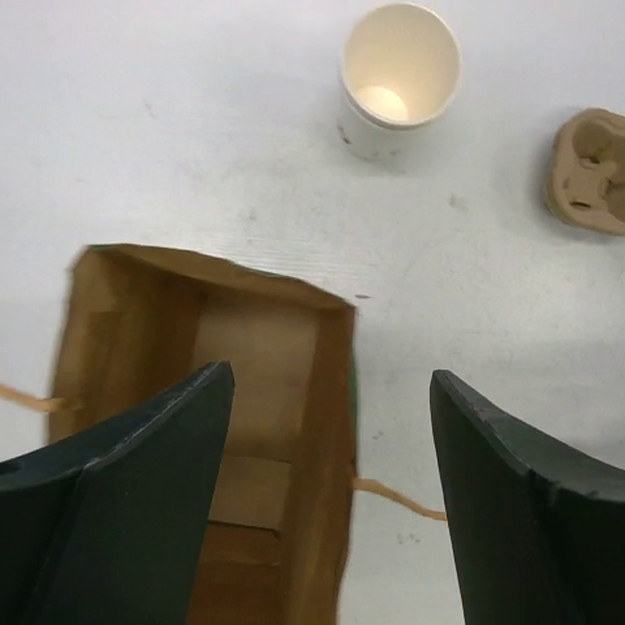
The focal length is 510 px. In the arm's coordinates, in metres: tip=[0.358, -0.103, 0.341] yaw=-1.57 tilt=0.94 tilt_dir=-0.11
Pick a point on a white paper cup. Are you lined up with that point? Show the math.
White paper cup: at (402, 59)
Going straight down, the gripper lands at: (295, 352)
Gap right in the picture ~ 0.072 m
Gap up in the picture ~ 0.218 m
Picture right, in the arm's axes = (cos(yaw), sin(yaw)) = (cos(-1.57), sin(-1.57)) = (0.001, -1.000)
Picture up, in the arm's axes = (-sin(yaw), cos(yaw)) = (1.000, 0.001)
Move = gap right * picture right + gap up * picture up = 0.072 * (0.001, -1.000) + 0.218 * (1.000, 0.001) = (0.218, -0.072) m
Target = tip + move = (0.358, -0.103) + (0.218, -0.072) = (0.576, -0.175) m
Distance to move = sqrt(0.218**2 + (-0.072)**2) = 0.230 m
Lined up (within 0.02 m)? 0.230 >= 0.02, so no
